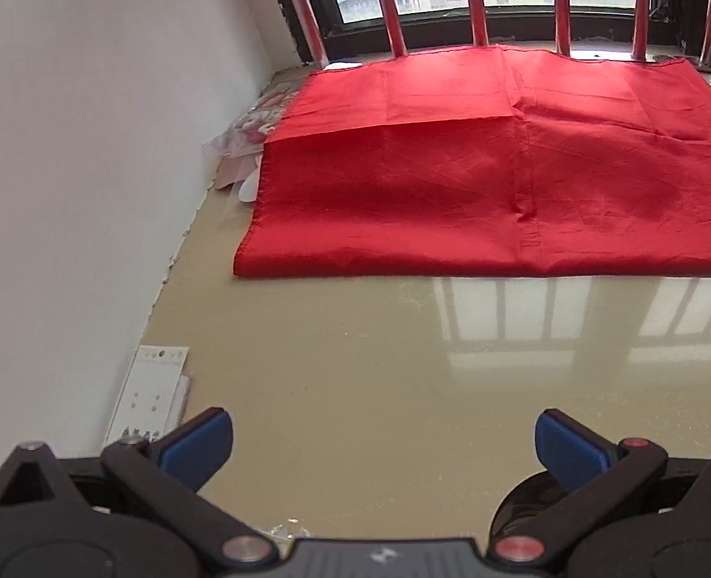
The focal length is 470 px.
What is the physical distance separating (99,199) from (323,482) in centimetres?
37.3

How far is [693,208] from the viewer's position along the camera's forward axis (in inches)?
15.94

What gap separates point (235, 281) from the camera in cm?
51.9

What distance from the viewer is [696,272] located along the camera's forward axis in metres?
0.367

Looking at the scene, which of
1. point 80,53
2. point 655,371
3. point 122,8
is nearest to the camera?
point 655,371

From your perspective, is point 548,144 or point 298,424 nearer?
point 298,424

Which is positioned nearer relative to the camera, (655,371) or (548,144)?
(655,371)

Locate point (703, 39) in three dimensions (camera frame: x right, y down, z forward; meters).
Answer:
(0.571, -0.427, 0.528)

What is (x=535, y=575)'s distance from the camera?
47 millimetres

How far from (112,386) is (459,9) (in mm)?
753

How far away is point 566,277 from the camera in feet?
1.336

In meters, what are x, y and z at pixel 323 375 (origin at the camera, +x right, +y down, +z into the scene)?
(-0.030, 0.078, 0.417)

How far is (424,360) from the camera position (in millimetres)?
399

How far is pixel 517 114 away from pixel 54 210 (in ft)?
1.689

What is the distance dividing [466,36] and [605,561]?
83.0 cm

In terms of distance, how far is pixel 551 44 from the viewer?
67.2 centimetres

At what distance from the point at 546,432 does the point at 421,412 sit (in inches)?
10.44

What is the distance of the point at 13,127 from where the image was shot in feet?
1.074

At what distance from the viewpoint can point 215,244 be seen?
1.864ft

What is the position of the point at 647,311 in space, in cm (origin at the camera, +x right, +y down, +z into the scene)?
(26.3, 1.9, 36.1)

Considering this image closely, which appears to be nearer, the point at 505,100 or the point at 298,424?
the point at 298,424

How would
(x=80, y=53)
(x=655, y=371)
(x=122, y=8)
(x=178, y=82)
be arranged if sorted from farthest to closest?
(x=178, y=82) > (x=122, y=8) > (x=80, y=53) > (x=655, y=371)

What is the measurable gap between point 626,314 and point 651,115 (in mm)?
310
